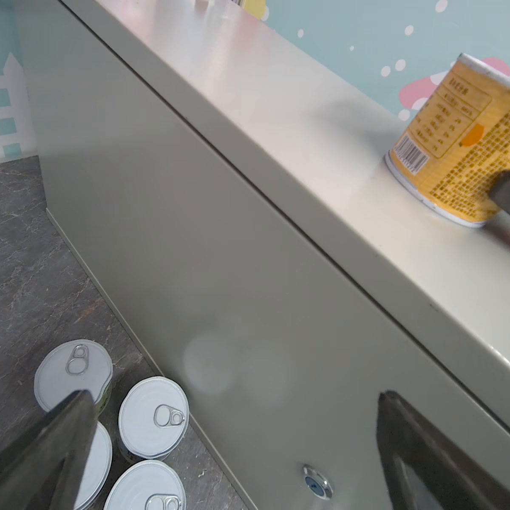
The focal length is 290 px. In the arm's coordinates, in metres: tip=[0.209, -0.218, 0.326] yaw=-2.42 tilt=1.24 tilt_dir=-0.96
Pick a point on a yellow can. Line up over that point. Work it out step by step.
Yellow can: pixel (473, 142)
Spot straight below the gripper: (146, 492)
Offset right in the picture ≈ 0.109 m
Offset up in the picture ≈ 0.107 m
Picture right, in the arm's axes = (cos(yaw), sin(yaw)) = (cos(-2.42), sin(-2.42)) = (-0.751, -0.661)
Picture up, in the arm's axes = (-sin(yaw), cos(yaw)) = (0.661, -0.751)
Move = offset right × picture right + offset up × picture up = 0.109 × (-0.751, -0.661) + 0.107 × (0.661, -0.751) = (-0.011, -0.152) m
Goal = tip + move = (0.209, -0.218) + (-0.011, -0.152) = (0.198, -0.370) m
Distance to move = √((-0.011)² + (-0.152)²) = 0.152 m
Lined up to begin with (within 0.02 m)? 0.152 ≥ 0.02, so no
